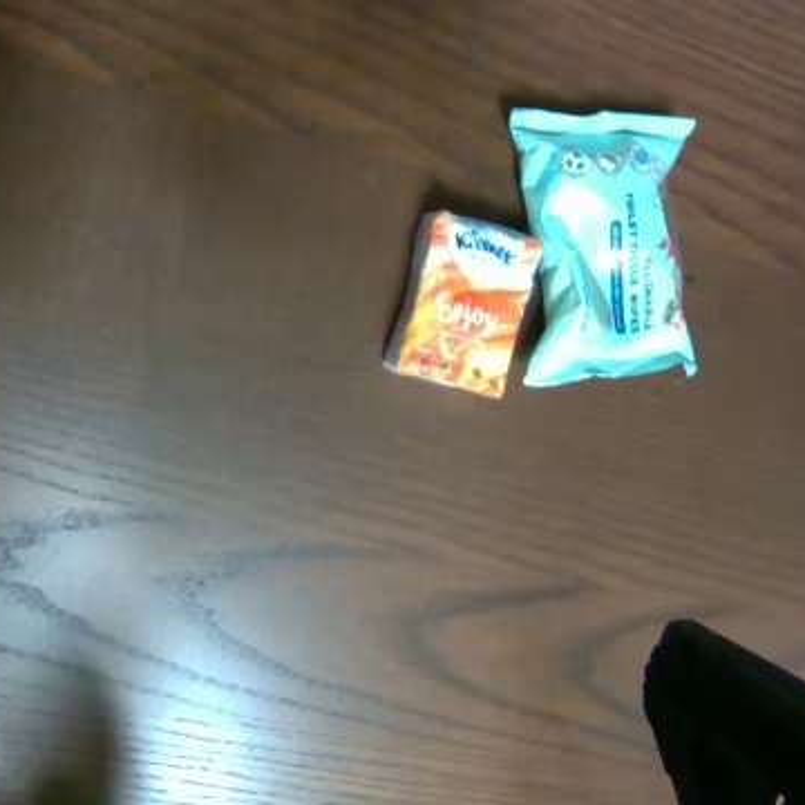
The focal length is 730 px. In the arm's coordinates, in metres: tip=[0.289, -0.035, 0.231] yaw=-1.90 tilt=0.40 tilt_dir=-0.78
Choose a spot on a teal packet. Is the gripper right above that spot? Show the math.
Teal packet: at (598, 157)
Spot straight below the gripper: (201, 425)
Gap right in the picture ~ 0.166 m
Gap up in the picture ~ 0.119 m
Picture right, in the arm's axes = (cos(yaw), sin(yaw)) = (cos(-1.90), sin(-1.90)) = (-0.323, -0.946)
Picture up, in the arm's axes = (-sin(yaw), cos(yaw)) = (0.946, -0.323)
Move = gap right * picture right + gap up * picture up = 0.166 * (-0.323, -0.946) + 0.119 * (0.946, -0.323) = (0.059, -0.195) m
New position = tip + move = (0.289, -0.035) + (0.059, -0.195) = (0.348, -0.230) m
Length of the move = sqrt(0.059**2 + (-0.195)**2) = 0.204 m
Lined up (within 0.02 m)? 0.204 >= 0.02, so no
